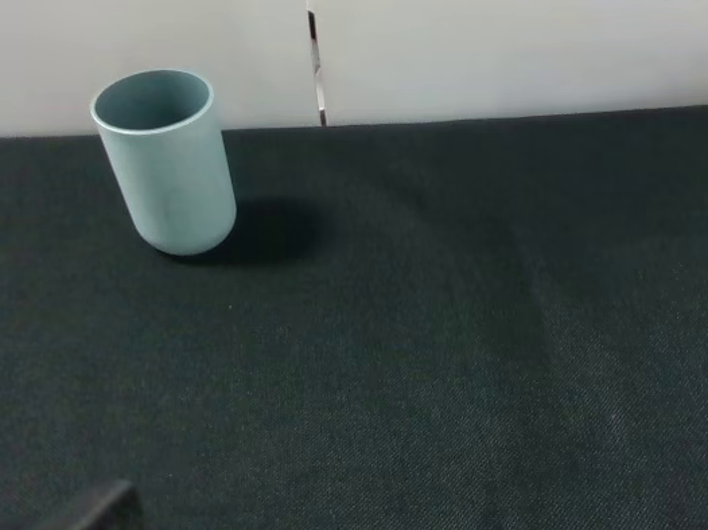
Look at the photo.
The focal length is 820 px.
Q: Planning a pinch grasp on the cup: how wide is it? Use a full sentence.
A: A grasp on the cup requires a jaw opening of about 0.067 meters.
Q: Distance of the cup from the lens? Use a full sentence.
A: The cup has a depth from the camera of 0.515 meters.
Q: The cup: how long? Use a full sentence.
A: The overall length of the cup works out to 0.114 meters.
